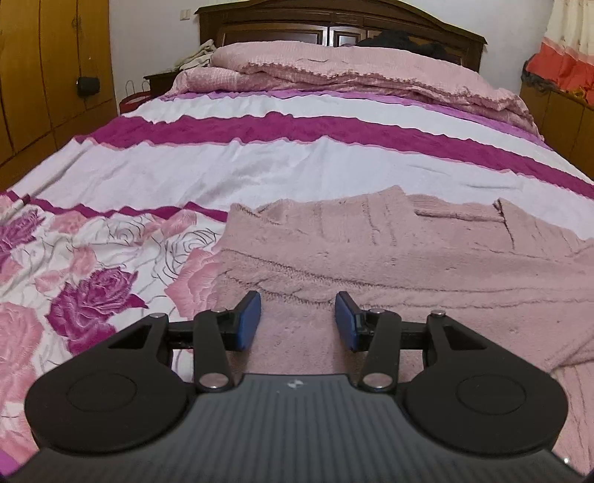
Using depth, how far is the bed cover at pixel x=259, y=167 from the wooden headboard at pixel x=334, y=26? About 71.3 inches.
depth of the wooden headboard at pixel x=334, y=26 About 59.4 inches.
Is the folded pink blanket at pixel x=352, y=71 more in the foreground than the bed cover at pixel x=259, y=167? No.
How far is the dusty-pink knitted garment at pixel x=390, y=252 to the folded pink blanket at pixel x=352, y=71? About 35.6 inches.
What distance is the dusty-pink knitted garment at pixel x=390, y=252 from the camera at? About 8.2 inches.
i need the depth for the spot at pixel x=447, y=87 About 35.7 inches.
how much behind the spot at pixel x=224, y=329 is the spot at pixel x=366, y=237 About 5.3 inches.
